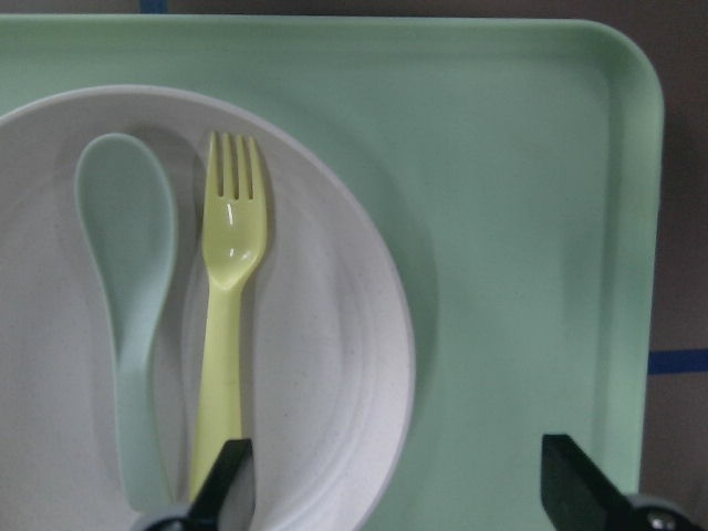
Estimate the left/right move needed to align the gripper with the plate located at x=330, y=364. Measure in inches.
0.9 inches to the left
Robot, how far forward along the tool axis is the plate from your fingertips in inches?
1.9 inches
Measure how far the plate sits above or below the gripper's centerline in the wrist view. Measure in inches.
0.5 inches up
